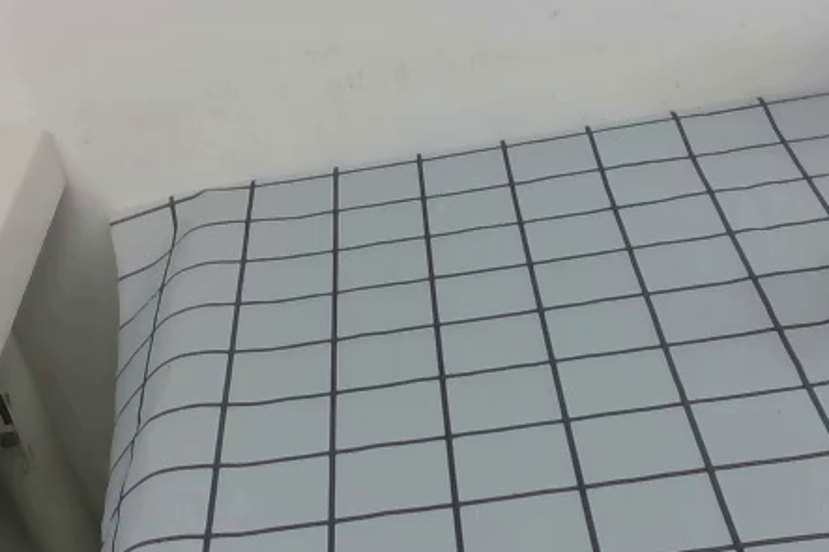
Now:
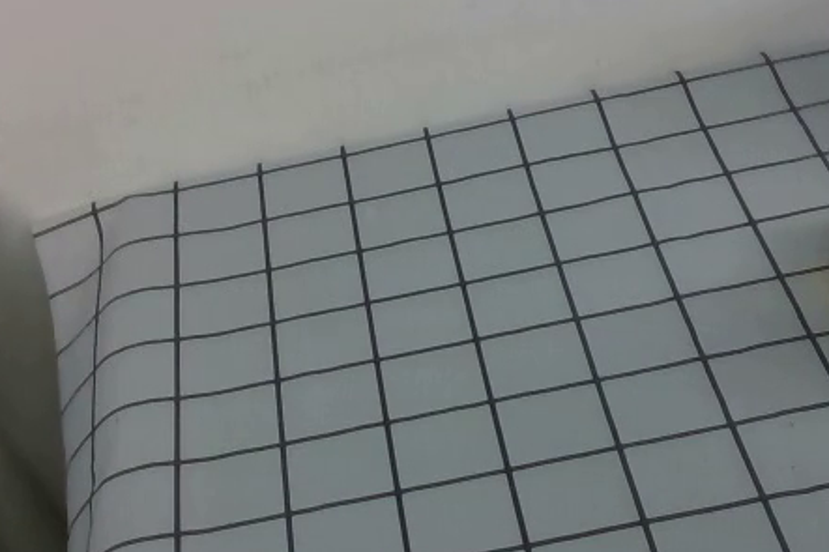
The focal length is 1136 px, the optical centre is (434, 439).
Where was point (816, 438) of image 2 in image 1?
out of view
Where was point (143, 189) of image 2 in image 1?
[220, 185]
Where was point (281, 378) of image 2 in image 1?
[339, 339]
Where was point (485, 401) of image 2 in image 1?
[546, 361]
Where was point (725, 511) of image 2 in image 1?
[797, 462]
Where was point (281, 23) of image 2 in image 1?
[367, 22]
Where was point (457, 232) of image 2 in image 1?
[527, 223]
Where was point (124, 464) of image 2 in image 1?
[172, 407]
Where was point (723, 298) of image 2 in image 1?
[801, 278]
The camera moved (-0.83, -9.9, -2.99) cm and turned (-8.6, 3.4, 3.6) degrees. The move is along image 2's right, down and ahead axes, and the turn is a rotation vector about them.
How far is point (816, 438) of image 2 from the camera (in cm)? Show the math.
In image 1: out of view, so can't triangulate
Depth ≈ 50.8 cm
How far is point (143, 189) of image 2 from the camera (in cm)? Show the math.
In image 1: (220, 185)
Lens distortion: small
With the camera's turn undone = (220, 185) rotated by (8.6, -3.4, -3.6) degrees = (115, 11)
Disparity in y = 11 − 189 = -178 px
Pixels from centre = 11 − 439 = -428 px
Depth = (focal length × move down − pixels from centre × move ahead) / disparity = (1136 × (-9.9) − (-428) × (-2.99)) / (-178) = (-11246.4 − 1279.72) / (-178) = -12526.12 / (-178) = 70.4 cm
